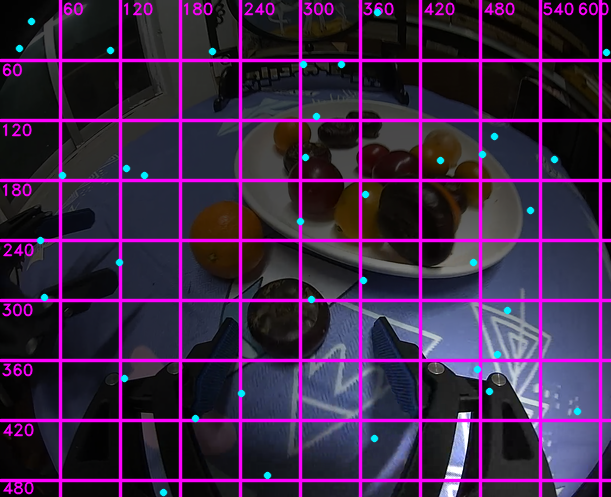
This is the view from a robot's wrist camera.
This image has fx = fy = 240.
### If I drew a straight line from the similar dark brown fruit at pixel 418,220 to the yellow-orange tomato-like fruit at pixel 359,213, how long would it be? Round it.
approx. 4 cm

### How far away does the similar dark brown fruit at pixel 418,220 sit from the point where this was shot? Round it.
approx. 9 cm

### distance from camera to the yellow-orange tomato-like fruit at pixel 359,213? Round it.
approx. 13 cm

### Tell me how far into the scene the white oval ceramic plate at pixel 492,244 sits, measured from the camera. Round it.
approx. 12 cm

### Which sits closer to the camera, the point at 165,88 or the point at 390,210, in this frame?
the point at 390,210

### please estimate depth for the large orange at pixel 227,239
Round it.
approx. 12 cm

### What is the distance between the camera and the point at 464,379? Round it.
approx. 7 cm

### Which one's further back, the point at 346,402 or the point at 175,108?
the point at 175,108

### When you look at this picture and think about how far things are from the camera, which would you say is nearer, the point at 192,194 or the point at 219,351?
the point at 219,351

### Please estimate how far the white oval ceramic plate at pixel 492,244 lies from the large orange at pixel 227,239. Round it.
approx. 17 cm

